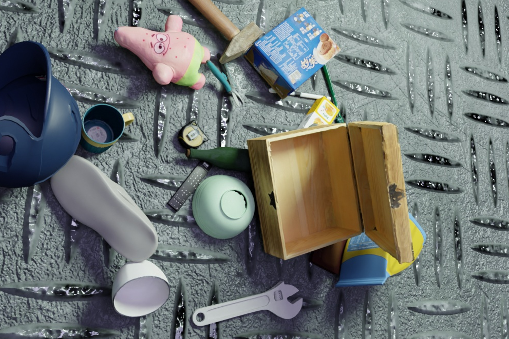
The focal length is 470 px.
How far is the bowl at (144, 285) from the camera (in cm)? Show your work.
Edge pixels: (112, 288), (169, 288)
Actual span ≈ 11.6 cm
Apparent span = 169 − 112 = 57 px
Depth = focal length × actual span / apparent span = 470 × 11.6 / 57 = 95.6 cm
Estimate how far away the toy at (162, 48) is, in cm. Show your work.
Edge pixels: (136, 26), (200, 89)
Actual span ≈ 20.3 cm
Apparent span = √((200 − 136)² + (89 − 26)²) = 90 px
Depth = focal length × actual span / apparent span = 470 × 20.3 / 90 = 106.0 cm
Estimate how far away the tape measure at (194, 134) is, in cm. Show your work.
Edge pixels: (180, 144), (201, 128)
Actual span ≈ 5.9 cm
Apparent span = √((201 − 180)² + (144 − 128)²) = 26 px
Depth = focal length × actual span / apparent span = 470 × 5.9 / 26 = 106.7 cm
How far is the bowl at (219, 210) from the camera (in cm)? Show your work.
Edge pixels: (223, 175), (223, 239)
Actual span ≈ 14.6 cm
Apparent span = 239 − 175 = 64 px
Depth = focal length × actual span / apparent span = 470 × 14.6 / 64 = 107.2 cm
